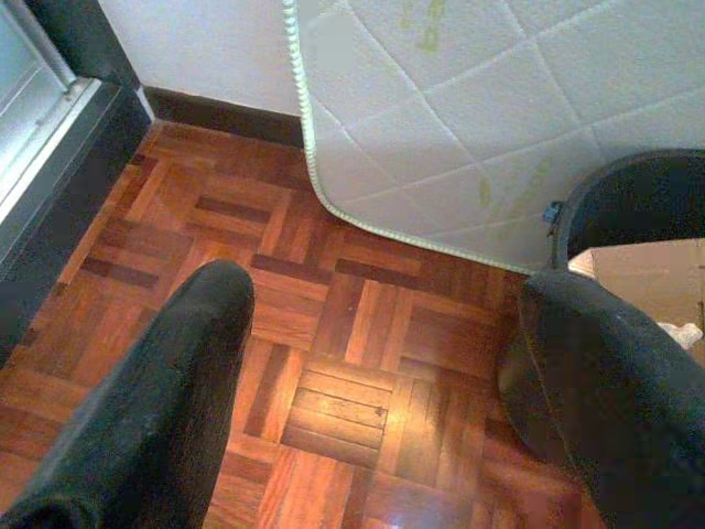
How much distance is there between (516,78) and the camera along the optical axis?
35.7 centimetres

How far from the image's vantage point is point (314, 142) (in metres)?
0.498

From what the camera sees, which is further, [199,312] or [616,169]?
[616,169]

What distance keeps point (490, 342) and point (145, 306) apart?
0.477 metres

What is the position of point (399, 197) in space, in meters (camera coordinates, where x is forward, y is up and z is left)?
(0.554, 0.081, -0.054)

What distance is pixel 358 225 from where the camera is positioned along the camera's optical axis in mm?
647

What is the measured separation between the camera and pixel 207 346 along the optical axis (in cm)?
7.0

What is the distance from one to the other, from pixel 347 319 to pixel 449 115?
31.1 centimetres

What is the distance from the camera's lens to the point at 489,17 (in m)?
0.319

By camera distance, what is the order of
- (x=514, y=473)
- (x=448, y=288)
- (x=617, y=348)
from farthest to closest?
(x=448, y=288) → (x=514, y=473) → (x=617, y=348)

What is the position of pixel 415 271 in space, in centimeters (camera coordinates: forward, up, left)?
(63.6, -1.1, -8.5)

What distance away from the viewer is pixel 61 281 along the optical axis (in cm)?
64.2

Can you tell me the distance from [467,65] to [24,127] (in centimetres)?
61.6

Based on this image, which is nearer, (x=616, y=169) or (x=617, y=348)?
(x=617, y=348)

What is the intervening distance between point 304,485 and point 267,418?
91 millimetres

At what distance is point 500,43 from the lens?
0.334 m

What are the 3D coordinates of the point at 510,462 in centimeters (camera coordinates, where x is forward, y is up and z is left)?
(54.3, -24.1, -18.8)

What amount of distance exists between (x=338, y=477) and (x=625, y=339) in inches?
20.81

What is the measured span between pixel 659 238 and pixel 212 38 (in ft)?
1.894

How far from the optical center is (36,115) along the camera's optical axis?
0.639 metres

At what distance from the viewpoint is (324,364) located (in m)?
0.593

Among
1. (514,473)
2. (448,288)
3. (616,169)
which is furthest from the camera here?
(448,288)
